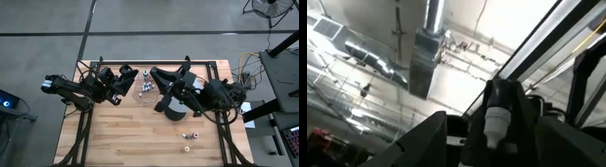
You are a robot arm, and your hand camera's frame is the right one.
**Question:** Could you estimate how far the white-capped bottle @ (497, 122) is from the fingertips of the gripper?
1. 10 centimeters
2. 5 centimeters
**Answer:** 2.

